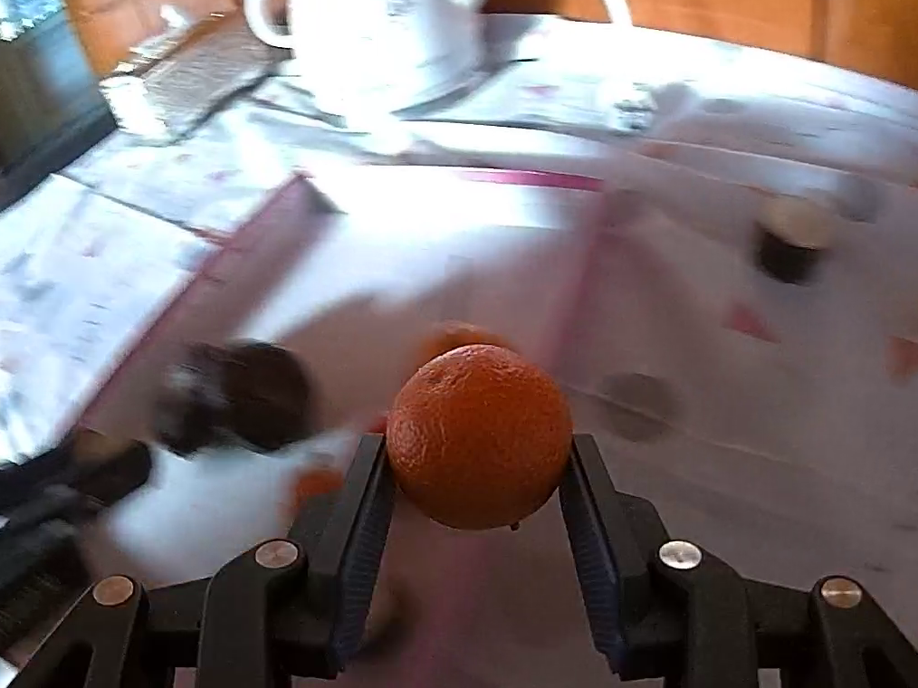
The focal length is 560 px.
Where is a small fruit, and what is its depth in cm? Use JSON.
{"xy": [480, 429], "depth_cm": 10.2}
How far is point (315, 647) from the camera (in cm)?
6.3
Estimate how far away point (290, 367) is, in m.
0.202
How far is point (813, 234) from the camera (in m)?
0.216
